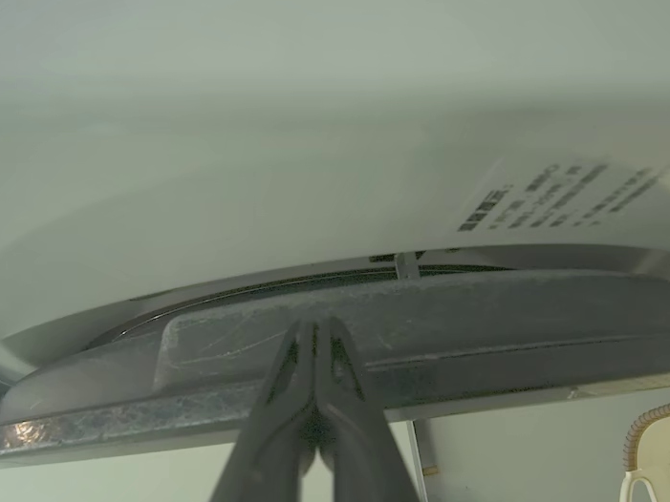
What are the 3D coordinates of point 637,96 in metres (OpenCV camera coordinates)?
(0.053, -0.027, 0.085)

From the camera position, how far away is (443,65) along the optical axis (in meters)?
0.077

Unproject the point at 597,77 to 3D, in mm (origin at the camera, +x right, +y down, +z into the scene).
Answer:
(44, -29, 82)

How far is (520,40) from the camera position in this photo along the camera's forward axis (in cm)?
8.0

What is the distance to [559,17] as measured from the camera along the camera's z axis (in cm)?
8.3

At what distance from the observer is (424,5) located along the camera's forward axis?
0.077m

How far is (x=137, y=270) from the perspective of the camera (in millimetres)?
105

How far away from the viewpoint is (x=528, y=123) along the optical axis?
0.082 m

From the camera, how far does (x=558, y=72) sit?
8.1 cm

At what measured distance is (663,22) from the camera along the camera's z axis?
88 millimetres

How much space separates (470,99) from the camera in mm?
78

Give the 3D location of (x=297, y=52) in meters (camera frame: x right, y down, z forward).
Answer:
(-0.005, -0.029, 0.071)
